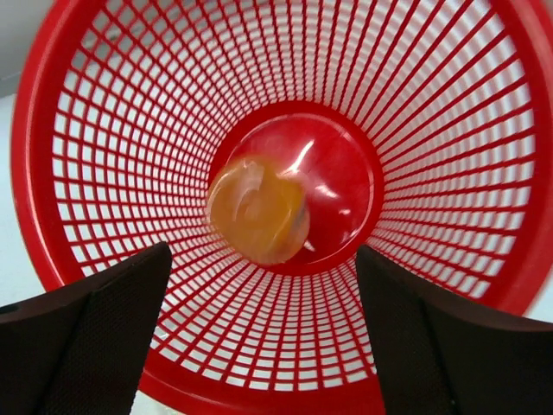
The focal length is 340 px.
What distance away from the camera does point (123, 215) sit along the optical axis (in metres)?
0.21

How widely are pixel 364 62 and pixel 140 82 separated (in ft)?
0.53

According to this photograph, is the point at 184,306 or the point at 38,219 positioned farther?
the point at 184,306

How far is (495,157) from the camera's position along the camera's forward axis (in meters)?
0.18

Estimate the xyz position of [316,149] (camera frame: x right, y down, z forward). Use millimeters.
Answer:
(40, -63, 338)

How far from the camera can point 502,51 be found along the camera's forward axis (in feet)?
0.54

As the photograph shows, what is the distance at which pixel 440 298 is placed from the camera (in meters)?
0.09

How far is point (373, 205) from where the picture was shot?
323 mm

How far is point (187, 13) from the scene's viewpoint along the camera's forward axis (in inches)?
8.36

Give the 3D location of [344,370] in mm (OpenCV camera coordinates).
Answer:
(33, 78, 166)

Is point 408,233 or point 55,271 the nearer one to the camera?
point 55,271

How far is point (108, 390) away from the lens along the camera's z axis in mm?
97

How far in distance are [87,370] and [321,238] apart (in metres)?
0.26

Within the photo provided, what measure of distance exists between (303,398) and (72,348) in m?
0.11

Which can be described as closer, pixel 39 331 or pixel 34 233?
pixel 39 331

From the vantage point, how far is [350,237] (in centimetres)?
32.8

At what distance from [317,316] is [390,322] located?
0.400 feet

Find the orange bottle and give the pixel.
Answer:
(257,210)
